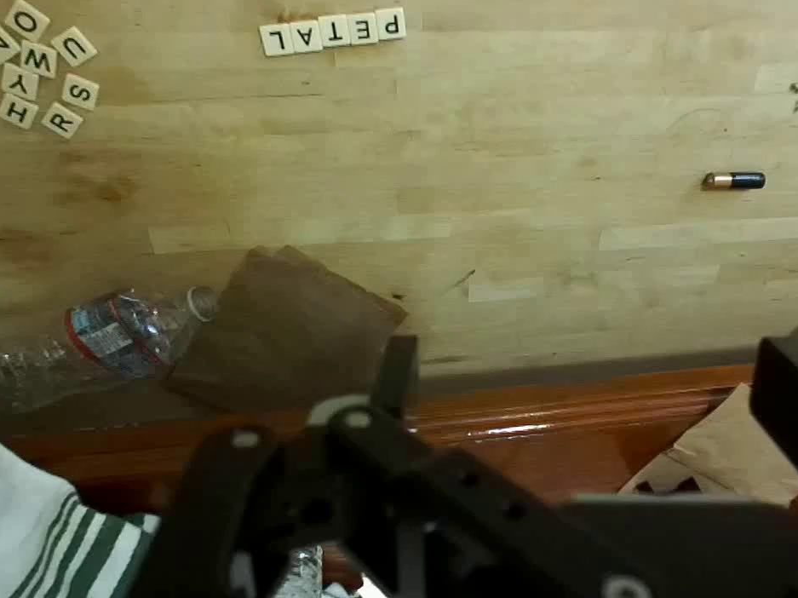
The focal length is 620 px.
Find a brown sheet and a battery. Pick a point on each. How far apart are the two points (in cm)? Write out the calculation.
Brown sheet: at (292, 325), depth ~ 52.4 cm
Battery: at (734, 181), depth ~ 53.2 cm
Offset in the image plane ~ 39.3 cm
Depth offset = 53.2 - 52.4 = 0.8 cm
Straight-line distance = sqrt(offset in the image plane**2 + depth offset**2) = sqrt(39.3**2 + 0.8**2) = 39.3 cm
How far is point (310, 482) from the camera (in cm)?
11.1
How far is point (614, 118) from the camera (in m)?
0.487
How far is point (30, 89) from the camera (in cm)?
40.1
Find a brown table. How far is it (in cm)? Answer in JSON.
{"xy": [546, 435], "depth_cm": 47.2}
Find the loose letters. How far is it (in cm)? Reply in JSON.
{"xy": [38, 59], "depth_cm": 39.2}
